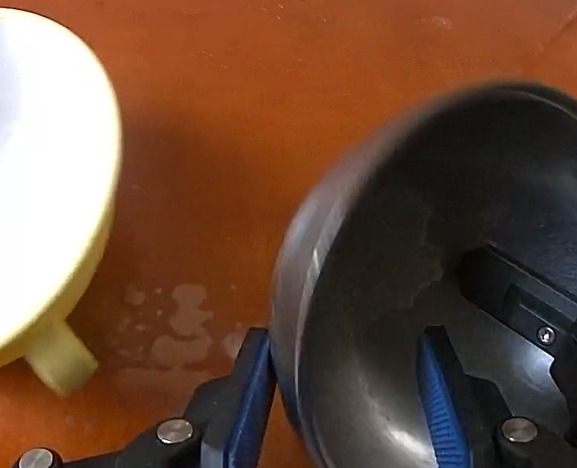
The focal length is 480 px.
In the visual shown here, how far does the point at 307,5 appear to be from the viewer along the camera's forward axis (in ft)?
0.732

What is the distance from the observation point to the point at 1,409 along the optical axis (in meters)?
0.122

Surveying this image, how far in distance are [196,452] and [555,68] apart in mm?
313

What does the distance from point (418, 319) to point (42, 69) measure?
143 millimetres

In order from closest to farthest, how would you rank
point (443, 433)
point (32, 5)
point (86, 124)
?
1. point (443, 433)
2. point (86, 124)
3. point (32, 5)

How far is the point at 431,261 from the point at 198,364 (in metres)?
0.082

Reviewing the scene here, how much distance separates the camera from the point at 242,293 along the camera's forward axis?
0.158 metres

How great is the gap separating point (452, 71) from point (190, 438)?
225mm

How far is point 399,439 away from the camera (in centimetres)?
12.5

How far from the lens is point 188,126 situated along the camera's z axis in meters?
0.178

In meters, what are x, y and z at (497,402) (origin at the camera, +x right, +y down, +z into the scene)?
(0.042, 0.035, 0.086)

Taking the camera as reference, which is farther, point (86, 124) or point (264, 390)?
point (86, 124)

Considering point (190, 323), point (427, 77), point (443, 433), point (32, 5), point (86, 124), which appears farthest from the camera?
point (427, 77)

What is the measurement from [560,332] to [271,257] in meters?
0.098

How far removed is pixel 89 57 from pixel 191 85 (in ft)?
0.222

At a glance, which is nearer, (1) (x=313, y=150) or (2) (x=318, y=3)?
(1) (x=313, y=150)

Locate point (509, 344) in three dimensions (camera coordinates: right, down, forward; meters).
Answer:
(0.074, 0.038, 0.144)

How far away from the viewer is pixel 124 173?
0.163m

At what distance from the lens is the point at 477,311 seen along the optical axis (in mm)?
149

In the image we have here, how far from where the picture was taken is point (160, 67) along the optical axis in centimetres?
18.5

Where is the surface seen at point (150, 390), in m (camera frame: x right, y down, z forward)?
(-0.044, 0.048, 0.138)

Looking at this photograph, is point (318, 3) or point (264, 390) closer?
point (264, 390)

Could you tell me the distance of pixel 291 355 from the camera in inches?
3.82
